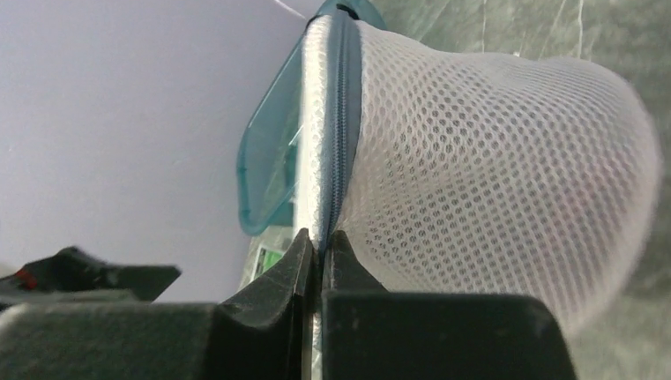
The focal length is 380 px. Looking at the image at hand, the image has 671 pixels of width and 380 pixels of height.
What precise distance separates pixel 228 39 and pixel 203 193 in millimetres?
302

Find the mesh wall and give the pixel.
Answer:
(488, 156)

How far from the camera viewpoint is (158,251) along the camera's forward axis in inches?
27.77

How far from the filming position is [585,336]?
0.866ft

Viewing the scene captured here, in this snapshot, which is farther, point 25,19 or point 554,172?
point 25,19

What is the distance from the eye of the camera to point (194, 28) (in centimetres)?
70.3

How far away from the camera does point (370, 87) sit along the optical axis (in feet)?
0.42

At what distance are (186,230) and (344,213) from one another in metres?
0.67

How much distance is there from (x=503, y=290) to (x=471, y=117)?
2.63 inches

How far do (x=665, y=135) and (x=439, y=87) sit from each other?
22.0 cm

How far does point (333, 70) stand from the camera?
127 millimetres

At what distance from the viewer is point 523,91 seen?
0.488ft

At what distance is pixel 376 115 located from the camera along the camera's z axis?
0.416ft

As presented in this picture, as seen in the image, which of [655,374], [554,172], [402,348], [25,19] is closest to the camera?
[402,348]

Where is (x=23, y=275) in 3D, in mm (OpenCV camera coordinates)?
(-271, 74, 332)

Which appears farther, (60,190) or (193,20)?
(193,20)

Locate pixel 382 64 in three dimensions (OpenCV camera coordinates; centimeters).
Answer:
(1.7, -4.4, 13.5)

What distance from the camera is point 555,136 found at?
14.1cm
